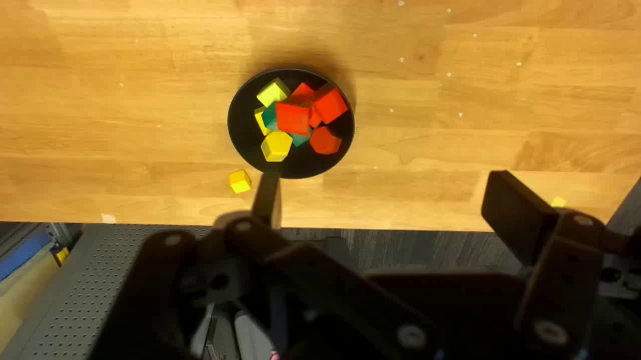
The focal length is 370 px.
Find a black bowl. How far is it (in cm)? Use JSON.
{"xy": [240, 133], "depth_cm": 52.5}
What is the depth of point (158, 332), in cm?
7.4
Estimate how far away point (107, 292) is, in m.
1.15
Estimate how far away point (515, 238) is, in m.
0.13
